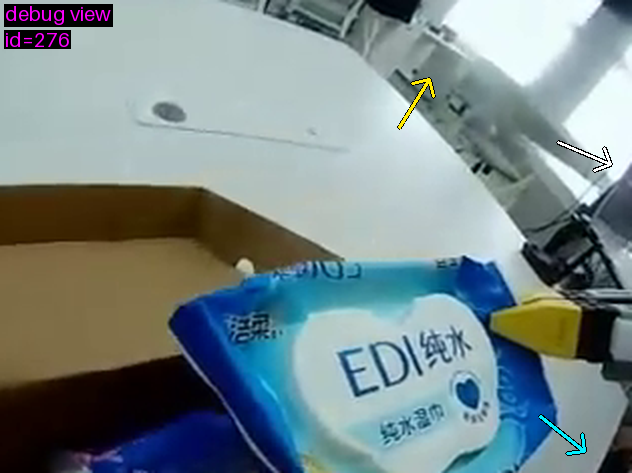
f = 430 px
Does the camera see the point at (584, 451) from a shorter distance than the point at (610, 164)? Yes
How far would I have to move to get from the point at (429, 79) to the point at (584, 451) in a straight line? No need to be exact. 4507 mm
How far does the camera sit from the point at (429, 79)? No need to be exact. 4357 mm
